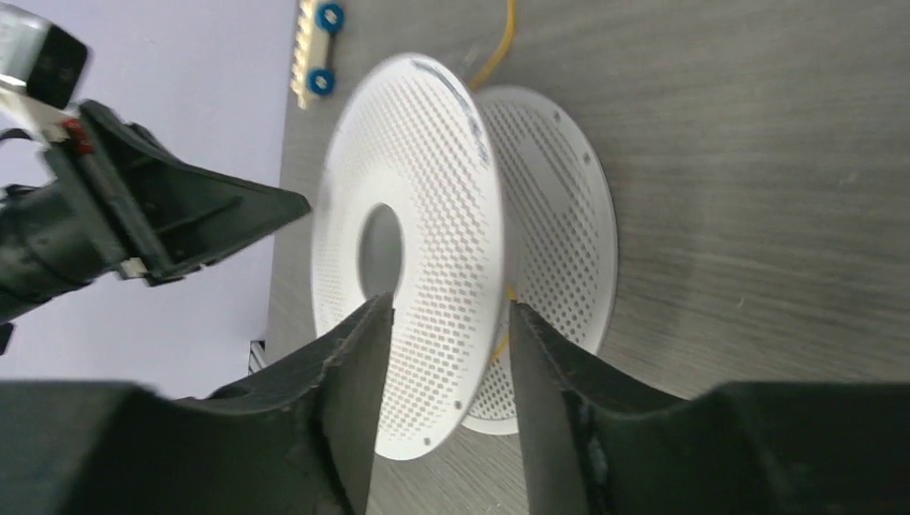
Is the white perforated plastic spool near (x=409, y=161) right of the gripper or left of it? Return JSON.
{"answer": "left"}
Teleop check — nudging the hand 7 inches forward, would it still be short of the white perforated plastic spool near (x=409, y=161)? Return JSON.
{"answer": false}
